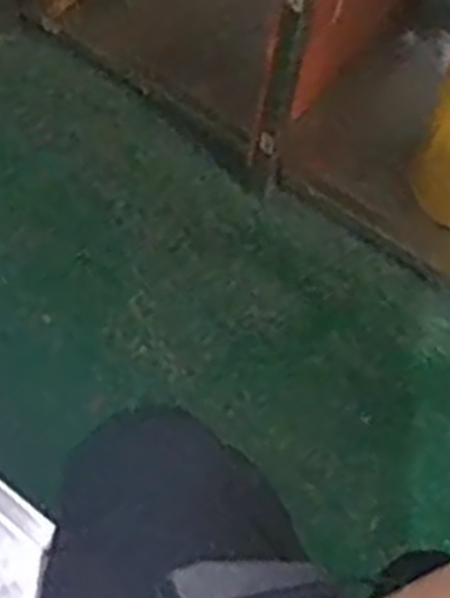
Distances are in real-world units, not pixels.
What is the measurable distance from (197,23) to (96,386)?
0.81 meters

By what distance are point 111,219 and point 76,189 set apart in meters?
0.09

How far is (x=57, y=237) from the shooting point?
5.442ft

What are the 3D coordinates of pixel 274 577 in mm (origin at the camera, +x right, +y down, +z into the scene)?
(21, 115, 422)

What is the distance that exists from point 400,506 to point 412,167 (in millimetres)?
540

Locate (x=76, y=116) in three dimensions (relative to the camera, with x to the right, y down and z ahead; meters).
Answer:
(-0.272, -0.336, 1.779)

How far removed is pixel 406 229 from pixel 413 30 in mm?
418

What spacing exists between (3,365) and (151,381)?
0.739 ft

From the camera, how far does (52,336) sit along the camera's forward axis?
157.0 centimetres

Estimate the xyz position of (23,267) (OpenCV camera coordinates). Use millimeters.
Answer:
(-330, -56, 1627)

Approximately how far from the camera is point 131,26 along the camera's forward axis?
1848 millimetres

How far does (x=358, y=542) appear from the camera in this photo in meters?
1.45

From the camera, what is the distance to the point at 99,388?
1517 millimetres

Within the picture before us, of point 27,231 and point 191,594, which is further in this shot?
point 27,231

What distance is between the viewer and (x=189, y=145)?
1.74m

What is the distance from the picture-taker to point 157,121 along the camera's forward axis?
68.96 inches

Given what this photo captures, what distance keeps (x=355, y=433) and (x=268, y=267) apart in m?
0.32

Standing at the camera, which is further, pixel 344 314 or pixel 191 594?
pixel 344 314

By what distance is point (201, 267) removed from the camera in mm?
1659

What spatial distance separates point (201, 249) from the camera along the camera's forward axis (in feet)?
5.49
